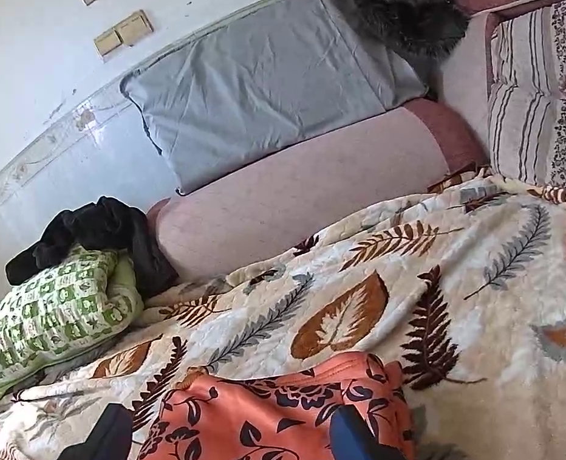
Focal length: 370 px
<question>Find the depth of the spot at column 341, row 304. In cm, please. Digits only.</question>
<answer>50.6</answer>
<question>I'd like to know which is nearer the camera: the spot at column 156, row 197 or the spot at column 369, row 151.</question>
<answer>spot at column 369, row 151</answer>
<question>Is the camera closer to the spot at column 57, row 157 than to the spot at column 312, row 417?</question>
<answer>No.</answer>
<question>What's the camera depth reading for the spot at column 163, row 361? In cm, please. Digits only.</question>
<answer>55.1</answer>
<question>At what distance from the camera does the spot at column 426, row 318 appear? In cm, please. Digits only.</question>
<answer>39.8</answer>
